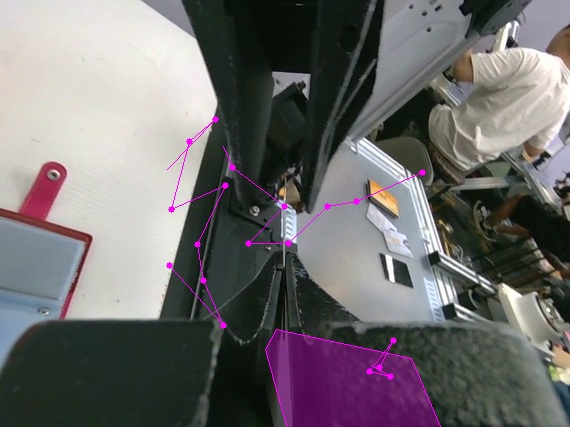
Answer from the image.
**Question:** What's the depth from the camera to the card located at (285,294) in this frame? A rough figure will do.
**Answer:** approx. 10 centimetres

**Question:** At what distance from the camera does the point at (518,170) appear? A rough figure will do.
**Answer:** approx. 281 centimetres

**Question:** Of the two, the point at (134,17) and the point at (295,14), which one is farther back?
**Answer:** the point at (134,17)

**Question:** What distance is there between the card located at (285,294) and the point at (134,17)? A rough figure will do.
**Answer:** approx. 62 centimetres

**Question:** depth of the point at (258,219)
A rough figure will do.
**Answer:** approx. 49 centimetres

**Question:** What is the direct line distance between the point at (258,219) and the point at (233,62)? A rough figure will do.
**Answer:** approx. 35 centimetres

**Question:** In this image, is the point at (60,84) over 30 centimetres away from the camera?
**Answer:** yes

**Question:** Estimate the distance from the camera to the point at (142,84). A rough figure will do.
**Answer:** approx. 49 centimetres

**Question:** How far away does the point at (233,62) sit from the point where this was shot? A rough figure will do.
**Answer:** approx. 15 centimetres

